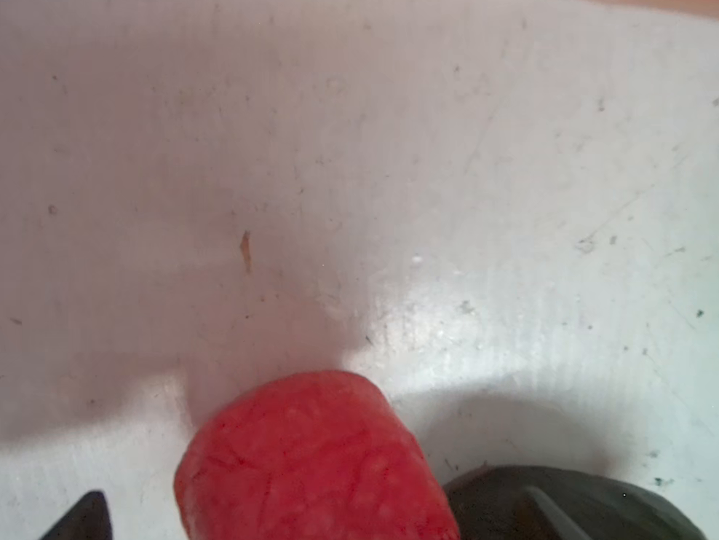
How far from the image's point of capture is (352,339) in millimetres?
131

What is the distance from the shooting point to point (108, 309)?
11.0 cm

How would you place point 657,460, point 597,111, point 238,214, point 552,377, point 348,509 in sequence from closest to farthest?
point 348,509, point 238,214, point 597,111, point 552,377, point 657,460

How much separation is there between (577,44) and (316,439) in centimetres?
10.7

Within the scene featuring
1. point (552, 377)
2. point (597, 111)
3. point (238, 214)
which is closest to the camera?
point (238, 214)

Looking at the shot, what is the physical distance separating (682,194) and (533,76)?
60mm

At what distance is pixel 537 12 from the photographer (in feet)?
0.391

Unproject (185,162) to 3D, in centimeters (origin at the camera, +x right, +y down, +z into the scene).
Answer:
(-3.9, -2.3, 10.5)

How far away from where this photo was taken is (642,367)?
16.4 cm

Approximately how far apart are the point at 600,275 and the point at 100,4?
143 millimetres

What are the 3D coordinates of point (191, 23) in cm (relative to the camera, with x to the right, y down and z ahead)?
(-3.6, -4.8, 9.7)

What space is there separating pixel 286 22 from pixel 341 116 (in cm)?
2.3

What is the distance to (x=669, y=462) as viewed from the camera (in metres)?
0.181

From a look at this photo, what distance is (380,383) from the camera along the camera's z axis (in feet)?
0.452

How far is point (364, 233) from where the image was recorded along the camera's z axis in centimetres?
12.3

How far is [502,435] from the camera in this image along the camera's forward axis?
0.156m

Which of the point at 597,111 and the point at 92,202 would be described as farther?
the point at 597,111

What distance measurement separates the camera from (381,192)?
0.397ft

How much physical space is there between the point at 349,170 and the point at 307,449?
59 mm

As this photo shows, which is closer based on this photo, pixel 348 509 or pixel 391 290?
pixel 348 509

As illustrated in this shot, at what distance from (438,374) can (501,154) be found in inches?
2.29

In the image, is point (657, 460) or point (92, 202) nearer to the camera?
point (92, 202)

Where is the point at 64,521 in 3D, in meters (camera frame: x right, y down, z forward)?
(-0.050, 0.040, 0.080)
